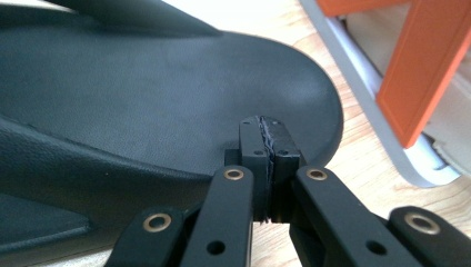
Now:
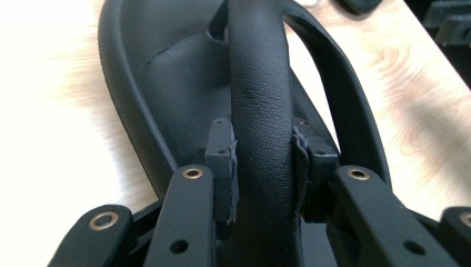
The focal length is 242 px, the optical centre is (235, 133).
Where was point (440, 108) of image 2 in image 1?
out of view
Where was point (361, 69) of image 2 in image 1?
out of view
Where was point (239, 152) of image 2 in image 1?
moved
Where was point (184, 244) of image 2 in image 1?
on the gripper
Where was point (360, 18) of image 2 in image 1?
out of view
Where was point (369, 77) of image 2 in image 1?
out of view
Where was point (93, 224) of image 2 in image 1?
on the gripper
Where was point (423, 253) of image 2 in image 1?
on the gripper
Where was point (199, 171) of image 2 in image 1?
on the gripper
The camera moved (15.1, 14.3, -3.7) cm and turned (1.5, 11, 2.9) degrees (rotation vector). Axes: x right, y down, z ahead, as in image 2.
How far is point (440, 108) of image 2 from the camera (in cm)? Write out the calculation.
In image 1: out of view, so can't triangulate
Depth by eye ≈ 37.2 cm
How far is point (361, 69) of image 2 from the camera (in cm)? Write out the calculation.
In image 1: out of view, so can't triangulate
Depth by eye ≈ 31.8 cm
